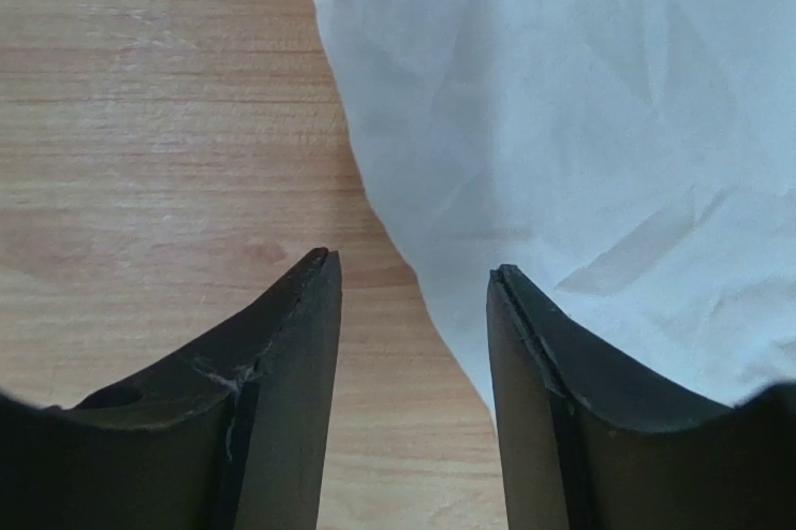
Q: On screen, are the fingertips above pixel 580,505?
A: Yes.
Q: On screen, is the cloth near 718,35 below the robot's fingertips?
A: No.
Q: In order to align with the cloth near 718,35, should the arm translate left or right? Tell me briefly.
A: Right for the cloth near 718,35.
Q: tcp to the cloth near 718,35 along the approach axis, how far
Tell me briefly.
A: Close to 44 mm.
